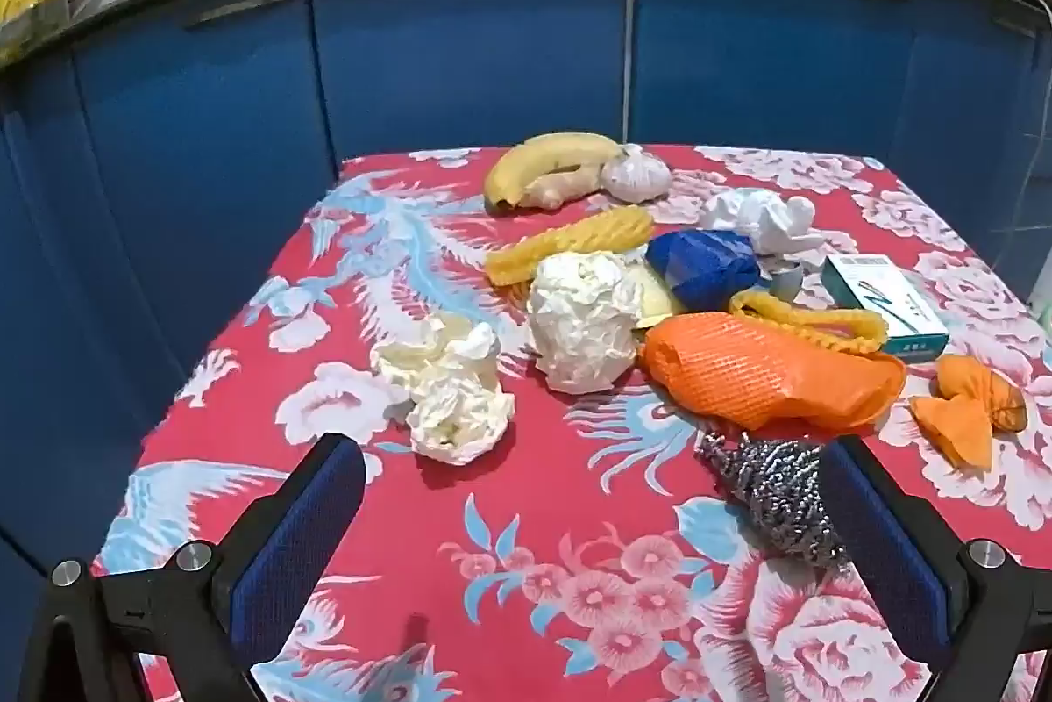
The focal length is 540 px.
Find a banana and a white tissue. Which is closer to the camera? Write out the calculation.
Banana: pixel (543, 154), depth ≈ 44.7 cm
White tissue: pixel (586, 301), depth ≈ 23.1 cm
Compare the depths: 23.1 < 44.7
Closer to the camera: white tissue
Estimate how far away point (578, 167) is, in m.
0.467
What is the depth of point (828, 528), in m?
0.166
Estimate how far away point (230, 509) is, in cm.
18.6
